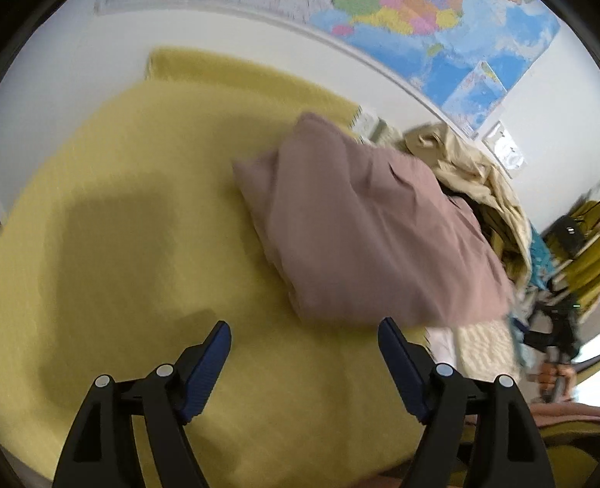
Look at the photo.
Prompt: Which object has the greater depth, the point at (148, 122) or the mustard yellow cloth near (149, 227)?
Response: point at (148, 122)

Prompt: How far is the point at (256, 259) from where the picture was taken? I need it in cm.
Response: 17.2

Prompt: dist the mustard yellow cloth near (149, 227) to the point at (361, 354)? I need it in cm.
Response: 18.2

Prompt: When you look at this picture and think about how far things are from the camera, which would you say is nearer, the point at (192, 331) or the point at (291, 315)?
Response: point at (192, 331)

